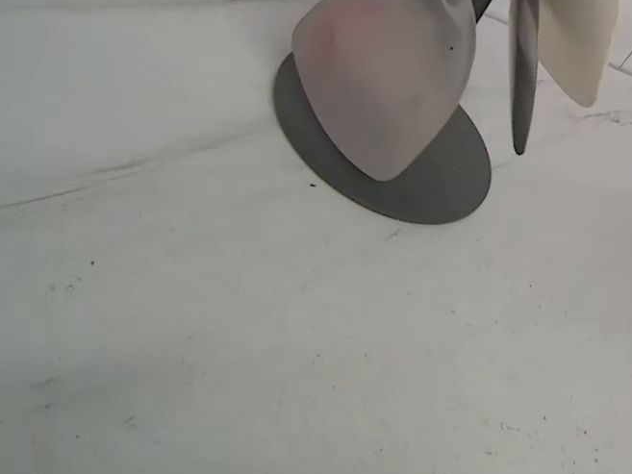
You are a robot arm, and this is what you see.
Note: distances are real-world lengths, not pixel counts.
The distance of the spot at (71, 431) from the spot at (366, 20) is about 8.1 inches.
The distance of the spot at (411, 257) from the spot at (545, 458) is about 4.7 inches.
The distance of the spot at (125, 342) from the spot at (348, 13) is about 7.0 inches.
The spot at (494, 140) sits 17.8 inches from the camera.
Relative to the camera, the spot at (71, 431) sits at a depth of 10.0 inches.
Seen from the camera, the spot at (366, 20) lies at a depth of 13.5 inches.
